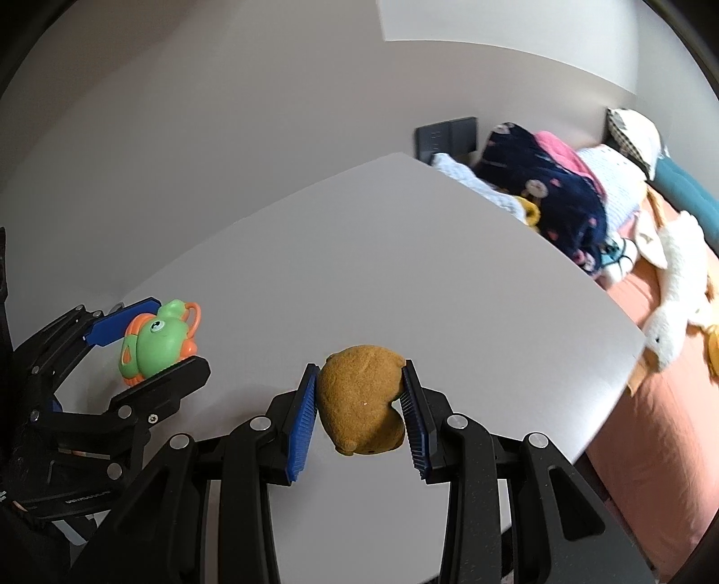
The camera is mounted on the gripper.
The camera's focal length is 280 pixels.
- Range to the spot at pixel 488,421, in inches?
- 7.1 inches
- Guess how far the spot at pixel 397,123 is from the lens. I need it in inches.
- 16.0 inches
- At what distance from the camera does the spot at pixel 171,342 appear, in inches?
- 4.2 inches
